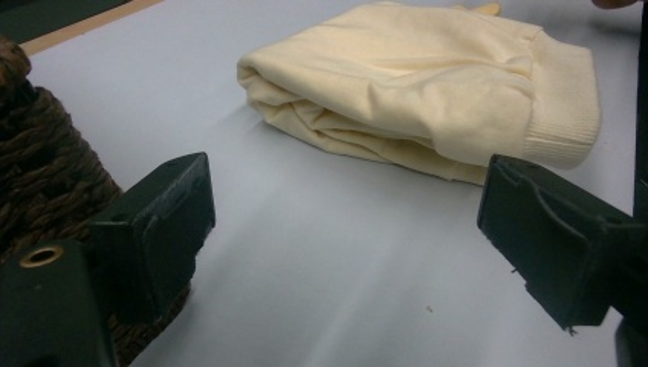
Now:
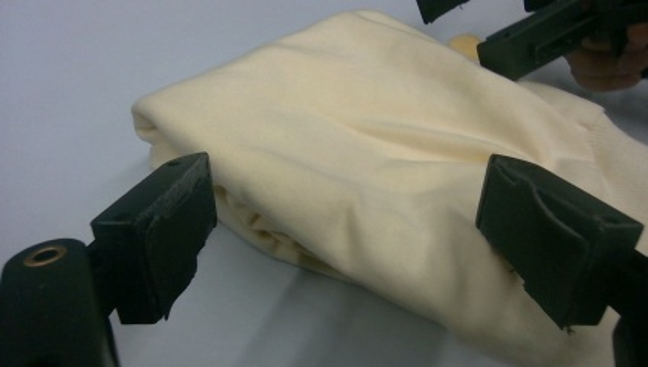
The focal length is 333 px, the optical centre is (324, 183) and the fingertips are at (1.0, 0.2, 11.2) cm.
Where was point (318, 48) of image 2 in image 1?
[347, 24]
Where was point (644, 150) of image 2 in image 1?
[568, 47]
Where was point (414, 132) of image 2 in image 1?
[412, 59]
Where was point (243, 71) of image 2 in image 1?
[301, 37]
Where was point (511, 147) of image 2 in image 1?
[476, 58]
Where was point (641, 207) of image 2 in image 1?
[566, 80]
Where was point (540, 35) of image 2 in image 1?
out of view
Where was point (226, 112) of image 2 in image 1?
[294, 55]
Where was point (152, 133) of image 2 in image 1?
[248, 79]
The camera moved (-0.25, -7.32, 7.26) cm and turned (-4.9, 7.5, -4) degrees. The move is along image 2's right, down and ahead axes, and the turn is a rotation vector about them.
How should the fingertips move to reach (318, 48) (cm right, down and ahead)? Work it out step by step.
In image 1: (347, 24)
Lens distortion: small
Without the rotation = (347, 24) rotated by (4.9, -7.5, 4) degrees = (316, -11)
Parallax in y = -11 - 48 = -59 px
Pixels from centre = -11 - 183 = -194 px
Depth = (focal length * move down - pixels from centre * move ahead) / parallax = (333 * (-7.32) - (-194) * 7.26) / (-59) = (-2437.56 - (-1408.44)) / (-59) = -1029.12 / (-59) = 17.4 cm
Right of the camera = (x - centre x) * depth / focal length = (318 - 324) * 17.4 / 333 = -0.3 cm
Down from the camera = (y - centre y) * depth / focal length = (48 - 183) * 17.4 / 333 = -7.1 cm
From the fingertips = (right, down, depth) - fingertips = (-0.3, -7.1, 17.4) - (1.0, 0.2, 11.2) = (-1.3, -7.3, 6.2) cm
Between the fingers? no
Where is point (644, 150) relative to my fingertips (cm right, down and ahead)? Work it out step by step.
In image 1: (568, 47)
Lens distortion: small
Without the rotation = (568, 47) rotated by (4.9, -7.5, 4) degrees = (523, 41)
Parallax in x = 523 - 644 = -121 px
Pixels from centre = 523 - 324 = 199 px
Depth = (focal length * move right - pixels from centre * move ahead) / parallax = (333 * (-0.25) - 199 * 7.26) / (-121) = (-83.25 - 1444.74) / (-121) = -1527.99 / (-121) = 12.6 cm
Right of the camera = (x - centre x) * depth / focal length = (644 - 324) * 12.6 / 333 = 12.1 cm
Down from the camera = (y - centre y) * depth / focal length = (150 - 183) * 12.6 / 333 = -1.2 cm
From the fingertips = (right, down, depth) - fingertips = (12.1, -1.2, 12.6) - (1.0, 0.2, 11.2) = (11.1, -1.4, 1.4) cm
Between the fingers? no
